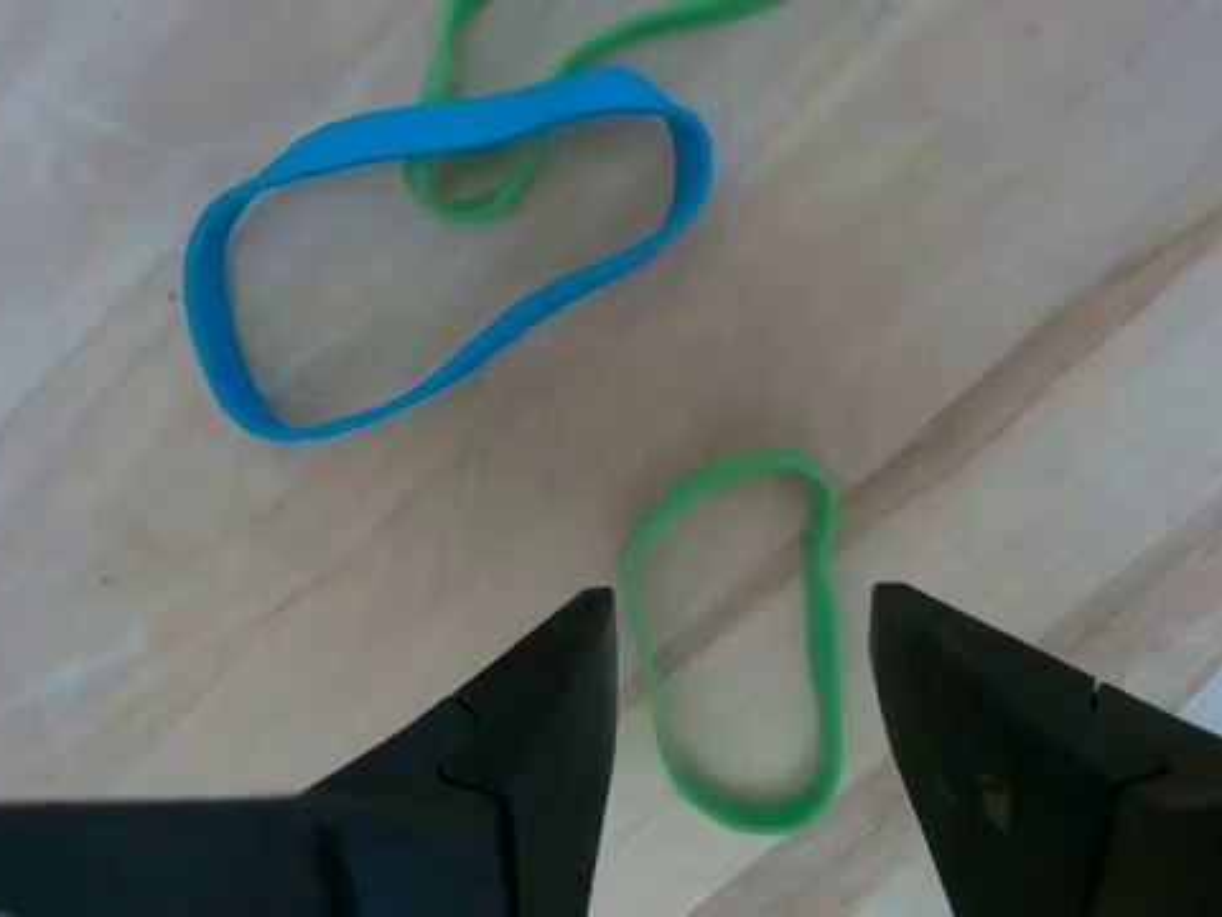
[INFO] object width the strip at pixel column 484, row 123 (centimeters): 3.3
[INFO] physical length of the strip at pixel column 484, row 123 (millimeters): 69
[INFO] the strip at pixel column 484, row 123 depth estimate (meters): 0.101
